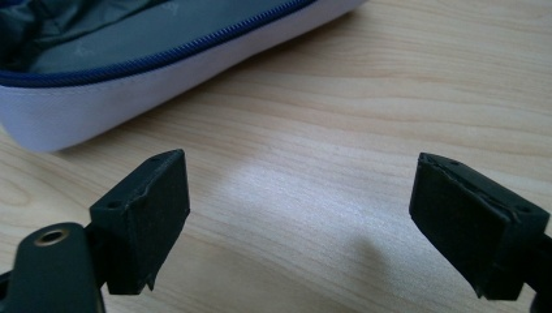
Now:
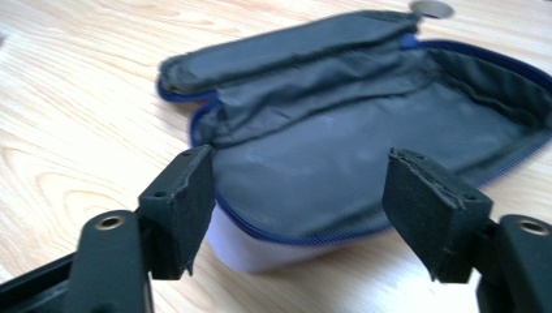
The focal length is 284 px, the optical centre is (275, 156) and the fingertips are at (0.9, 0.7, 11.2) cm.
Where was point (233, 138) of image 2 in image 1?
[62, 36]
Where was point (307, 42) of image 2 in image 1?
out of view
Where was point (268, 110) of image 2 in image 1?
[105, 3]
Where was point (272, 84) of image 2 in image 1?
out of view
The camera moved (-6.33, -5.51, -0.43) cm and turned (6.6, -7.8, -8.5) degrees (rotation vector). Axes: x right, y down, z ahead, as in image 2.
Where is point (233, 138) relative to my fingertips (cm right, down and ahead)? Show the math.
Match in image 1: (62, 36)
Lens distortion: small
With the camera's turn undone = (62, 36) rotated by (-6.6, 7.8, 8.5) degrees = (139, 57)
Disparity in x = 139 - 233 = -94 px
Pixels from centre = 139 - 275 = -136 px
Depth = (focal length * move right - pixels from centre * move ahead) / disparity = (284 * (-6.33) - (-136) * (-0.43)) / (-94) = (-1797.72 - 58.48) / (-94) = -1856.2 / (-94) = 19.7 cm
Right of the camera = (x - centre x) * depth / focal length = (233 - 275) * 19.7 / 284 = -2.9 cm
Down from the camera = (y - centre y) * depth / focal length = (138 - 156) * 19.7 / 284 = -1.2 cm
From the fingertips = (right, down, depth) - fingertips = (-2.9, -1.2, 19.7) - (0.9, 0.7, 11.2) = (-3.8, -1.9, 8.5) cm
Between the fingers? no
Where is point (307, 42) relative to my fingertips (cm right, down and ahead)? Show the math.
Match in image 1: out of view, so can't triangulate
Depth: about 22.0 cm
Right of the camera = (x - centre x) * depth / focal length = (307 - 275) * 22.0 / 284 = 2.5 cm
Down from the camera = (y - centre y) * depth / focal length = (42 - 156) * 22.0 / 284 = -8.8 cm
From the fingertips = (right, down, depth) - fingertips = (2.5, -8.8, 22.0) - (0.9, 0.7, 11.2) = (1.6, -9.5, 10.8) cm
Between the fingers? no
